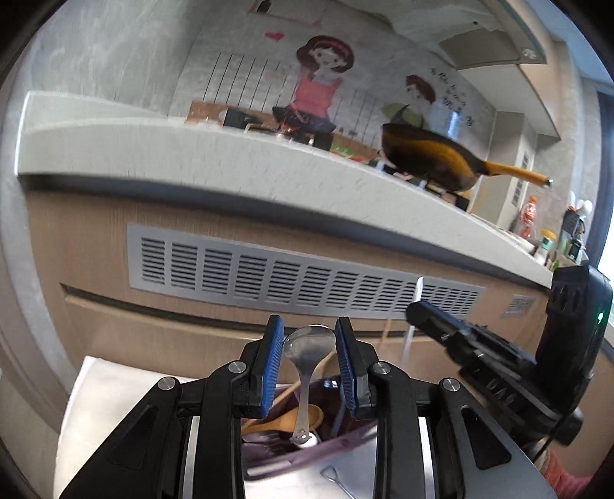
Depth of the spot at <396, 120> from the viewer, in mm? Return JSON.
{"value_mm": 728}
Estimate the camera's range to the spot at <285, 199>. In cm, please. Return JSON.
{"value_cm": 20}
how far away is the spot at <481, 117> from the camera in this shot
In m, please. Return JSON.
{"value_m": 0.76}
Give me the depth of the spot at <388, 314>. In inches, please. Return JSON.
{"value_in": 13}
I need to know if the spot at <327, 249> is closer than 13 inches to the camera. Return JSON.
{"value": true}
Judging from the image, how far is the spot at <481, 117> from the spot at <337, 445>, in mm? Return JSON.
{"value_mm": 1339}
